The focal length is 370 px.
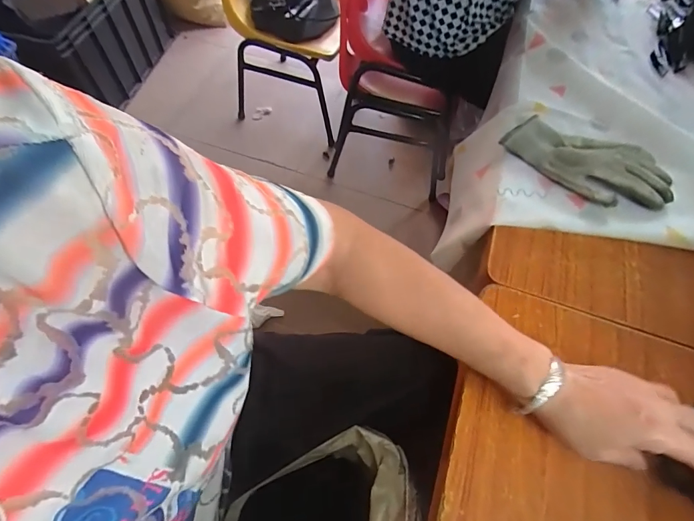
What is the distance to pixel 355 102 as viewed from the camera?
97.1 cm

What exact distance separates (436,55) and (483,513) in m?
0.827

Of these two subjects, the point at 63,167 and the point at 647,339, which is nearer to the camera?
the point at 63,167

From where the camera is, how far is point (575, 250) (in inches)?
17.66

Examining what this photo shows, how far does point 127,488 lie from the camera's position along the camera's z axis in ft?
0.770

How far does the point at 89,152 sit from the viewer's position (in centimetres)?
15.7

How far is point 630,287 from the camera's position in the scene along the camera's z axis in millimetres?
429

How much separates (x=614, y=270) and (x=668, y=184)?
0.156m

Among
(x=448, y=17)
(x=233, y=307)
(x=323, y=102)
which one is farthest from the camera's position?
(x=323, y=102)

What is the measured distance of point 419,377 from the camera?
1.503 feet

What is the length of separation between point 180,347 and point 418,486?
0.362 metres

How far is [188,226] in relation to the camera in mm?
205

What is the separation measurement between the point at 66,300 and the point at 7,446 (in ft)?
0.272

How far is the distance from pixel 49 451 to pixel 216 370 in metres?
0.100

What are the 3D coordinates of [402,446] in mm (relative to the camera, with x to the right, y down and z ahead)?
(71, 234, 471)

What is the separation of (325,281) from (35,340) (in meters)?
0.212

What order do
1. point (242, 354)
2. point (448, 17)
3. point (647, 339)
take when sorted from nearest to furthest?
1. point (242, 354)
2. point (647, 339)
3. point (448, 17)

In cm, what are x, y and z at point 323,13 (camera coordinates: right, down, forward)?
(-6.5, -70.0, 105.6)

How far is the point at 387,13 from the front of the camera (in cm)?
78.9

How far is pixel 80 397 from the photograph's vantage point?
0.194m

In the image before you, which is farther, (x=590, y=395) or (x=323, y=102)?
(x=323, y=102)

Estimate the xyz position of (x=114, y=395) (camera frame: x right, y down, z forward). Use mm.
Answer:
(-133, 78, 218)

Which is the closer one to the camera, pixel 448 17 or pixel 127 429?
pixel 127 429
